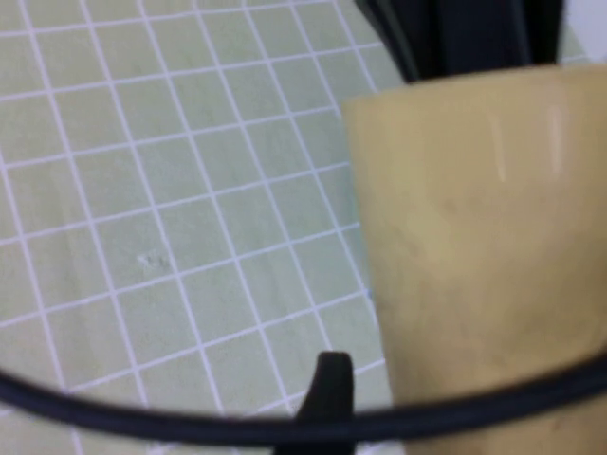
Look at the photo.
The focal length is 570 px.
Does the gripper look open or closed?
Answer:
It looks at least partly open, with a wide gap between its dark parts.
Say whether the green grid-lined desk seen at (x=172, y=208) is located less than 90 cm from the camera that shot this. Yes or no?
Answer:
yes
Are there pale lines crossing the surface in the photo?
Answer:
Yes, they form a grid.
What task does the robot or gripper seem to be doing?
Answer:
Probably picking up or placing a yellowish, cup-like object.
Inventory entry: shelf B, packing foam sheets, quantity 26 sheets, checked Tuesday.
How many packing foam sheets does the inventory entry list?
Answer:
The entry lists 26 sheets of packing foam.
